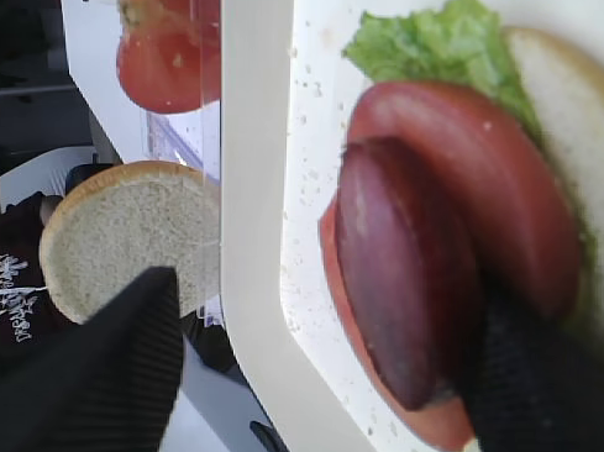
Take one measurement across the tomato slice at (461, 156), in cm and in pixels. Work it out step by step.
Real span ≈ 5.2 cm
Opposite edges: (380, 84), (582, 264)
Span in the image = √((582 - 380)² + (264 - 84)²) = 271 px
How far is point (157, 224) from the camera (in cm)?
27.2
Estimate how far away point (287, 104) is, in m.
0.23
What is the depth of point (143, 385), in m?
0.10
